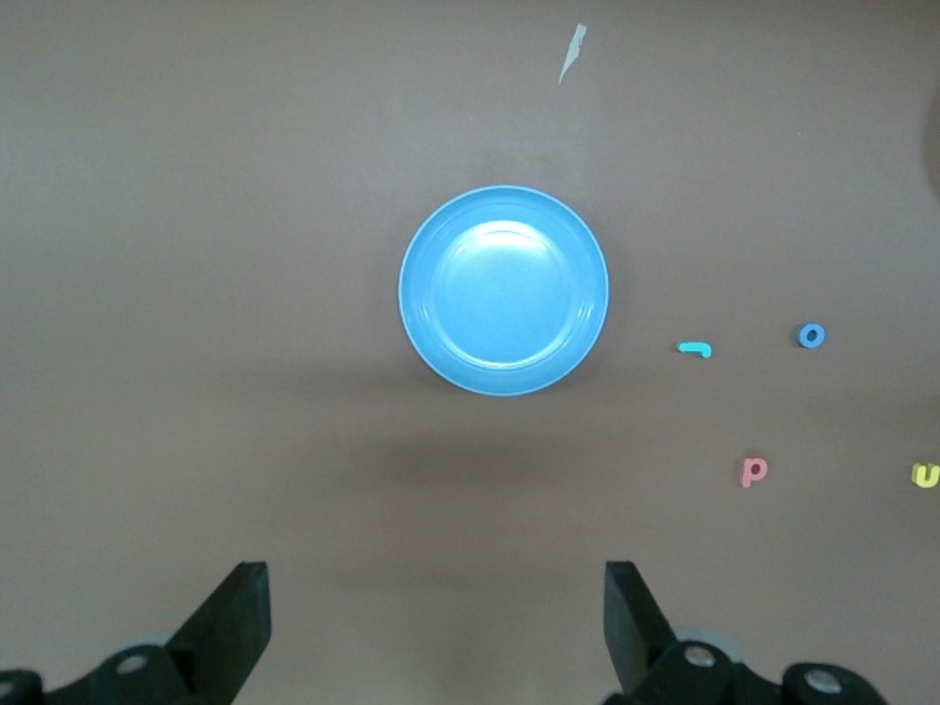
Prompt: Which side, right or left, should the arm veer to deliberately nudge the pink letter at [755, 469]?
A) left B) right
Response: B

Prompt: If something struck the pink letter on its left as seen in the photo, would the pink letter move toward the edge or the middle of the frame?
A) the edge B) the middle
Response: A

